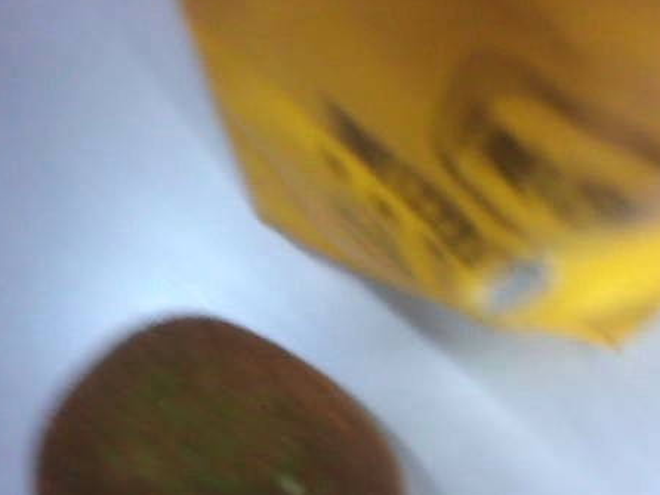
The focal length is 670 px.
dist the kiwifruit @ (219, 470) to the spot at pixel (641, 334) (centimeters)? 10.7 cm
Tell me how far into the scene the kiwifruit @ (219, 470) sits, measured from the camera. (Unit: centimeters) 11.6 cm
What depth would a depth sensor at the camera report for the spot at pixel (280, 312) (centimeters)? 16.6 cm
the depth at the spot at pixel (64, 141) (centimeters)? 17.9 cm
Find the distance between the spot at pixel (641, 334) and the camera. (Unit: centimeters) 16.2 cm
